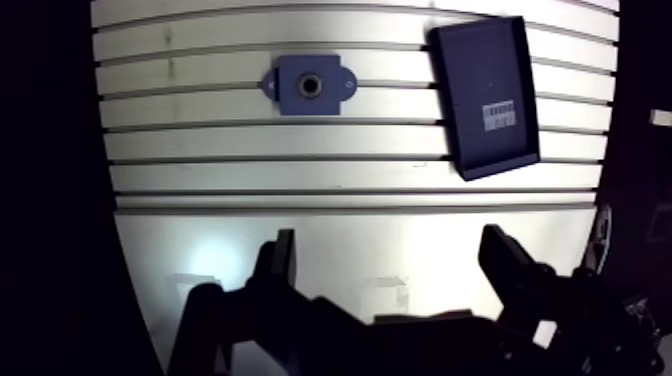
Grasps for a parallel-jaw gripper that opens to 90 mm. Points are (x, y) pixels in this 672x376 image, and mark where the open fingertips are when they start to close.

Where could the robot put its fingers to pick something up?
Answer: [[318, 48], [319, 117]]

